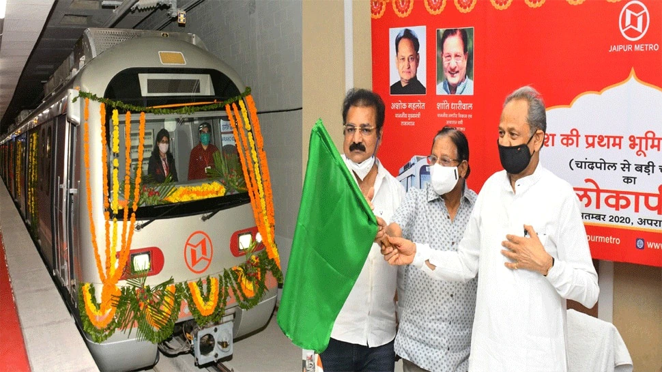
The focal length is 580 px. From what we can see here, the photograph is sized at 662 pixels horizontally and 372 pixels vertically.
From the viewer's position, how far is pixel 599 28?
276cm

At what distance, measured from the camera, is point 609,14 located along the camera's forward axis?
272cm

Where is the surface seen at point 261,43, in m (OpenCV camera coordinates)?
(-0.92, -1.87, 7.60)

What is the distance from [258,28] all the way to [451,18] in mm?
4682

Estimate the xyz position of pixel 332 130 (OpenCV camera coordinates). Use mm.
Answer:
(7, -398, 4133)

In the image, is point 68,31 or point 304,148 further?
point 68,31

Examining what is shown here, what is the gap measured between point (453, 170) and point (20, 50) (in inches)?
455

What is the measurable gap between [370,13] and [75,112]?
7.92 ft

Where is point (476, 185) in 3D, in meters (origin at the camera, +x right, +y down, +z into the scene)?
(0.83, 0.00, 3.30)

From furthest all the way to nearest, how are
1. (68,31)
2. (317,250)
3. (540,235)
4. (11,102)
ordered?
(11,102) > (68,31) > (317,250) > (540,235)

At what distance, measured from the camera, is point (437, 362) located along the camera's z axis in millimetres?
2455

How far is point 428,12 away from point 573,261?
192 cm

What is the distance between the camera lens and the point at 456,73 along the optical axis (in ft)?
11.0

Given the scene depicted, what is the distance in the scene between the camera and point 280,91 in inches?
284

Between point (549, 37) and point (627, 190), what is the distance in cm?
85

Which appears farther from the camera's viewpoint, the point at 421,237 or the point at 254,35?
the point at 254,35

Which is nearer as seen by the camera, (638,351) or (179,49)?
(638,351)

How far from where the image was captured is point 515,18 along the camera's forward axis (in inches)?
121

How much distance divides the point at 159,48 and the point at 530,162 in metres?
3.69

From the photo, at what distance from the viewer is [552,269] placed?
2.03m

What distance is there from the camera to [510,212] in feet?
7.27

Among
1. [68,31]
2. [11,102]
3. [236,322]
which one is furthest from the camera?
[11,102]

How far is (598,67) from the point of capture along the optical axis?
2.78 m
